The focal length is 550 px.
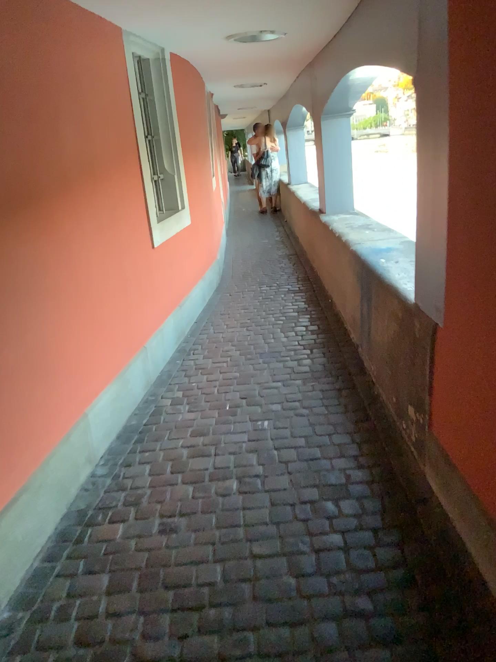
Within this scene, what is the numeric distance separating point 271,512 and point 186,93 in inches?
139

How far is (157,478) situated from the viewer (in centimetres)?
235

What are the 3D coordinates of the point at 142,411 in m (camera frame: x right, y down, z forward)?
(-0.57, 0.48, 2.99)

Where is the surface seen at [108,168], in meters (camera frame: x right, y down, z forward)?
(-0.71, -0.80, 2.82)

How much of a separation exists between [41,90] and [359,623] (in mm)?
2199

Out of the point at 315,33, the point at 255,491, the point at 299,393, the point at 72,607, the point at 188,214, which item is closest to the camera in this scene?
the point at 72,607

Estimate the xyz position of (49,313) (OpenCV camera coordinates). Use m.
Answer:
(-0.77, -0.04, 2.15)

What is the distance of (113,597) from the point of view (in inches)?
68.6

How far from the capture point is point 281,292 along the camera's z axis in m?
4.86

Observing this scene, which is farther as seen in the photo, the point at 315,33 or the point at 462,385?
the point at 315,33

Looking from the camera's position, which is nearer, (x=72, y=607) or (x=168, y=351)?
(x=72, y=607)

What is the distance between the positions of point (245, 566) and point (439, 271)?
1208 mm

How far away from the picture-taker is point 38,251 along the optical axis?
2.10 metres

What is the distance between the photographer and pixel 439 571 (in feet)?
5.60

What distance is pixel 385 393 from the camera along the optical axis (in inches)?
108

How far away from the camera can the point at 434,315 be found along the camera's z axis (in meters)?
2.05

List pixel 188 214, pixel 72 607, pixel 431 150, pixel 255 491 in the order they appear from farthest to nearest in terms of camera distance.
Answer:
pixel 188 214 > pixel 255 491 > pixel 431 150 > pixel 72 607

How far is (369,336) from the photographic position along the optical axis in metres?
3.04

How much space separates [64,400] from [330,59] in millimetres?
2814

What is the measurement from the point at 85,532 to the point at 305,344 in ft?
6.58

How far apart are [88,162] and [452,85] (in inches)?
66.3

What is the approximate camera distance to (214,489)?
2240 millimetres

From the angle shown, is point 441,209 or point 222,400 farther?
point 222,400
